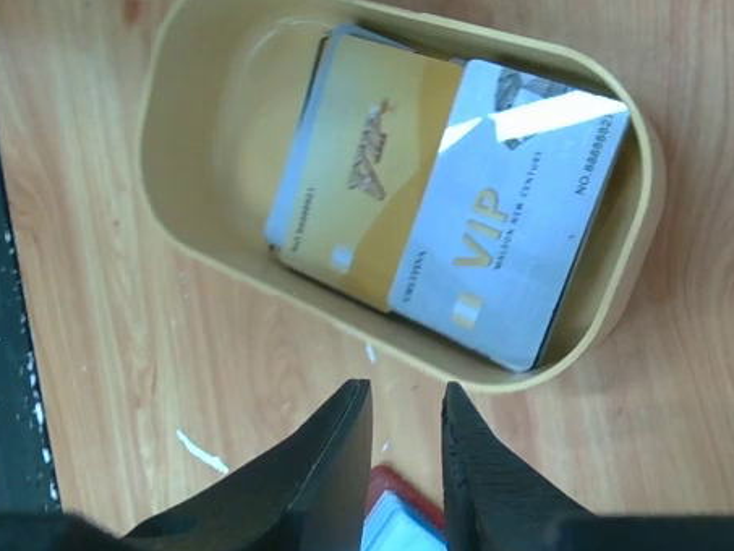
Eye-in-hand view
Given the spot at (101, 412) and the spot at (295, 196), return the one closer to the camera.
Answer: spot at (295, 196)
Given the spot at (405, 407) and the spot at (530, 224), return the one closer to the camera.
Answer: spot at (530, 224)
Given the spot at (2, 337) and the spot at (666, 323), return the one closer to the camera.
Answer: spot at (666, 323)
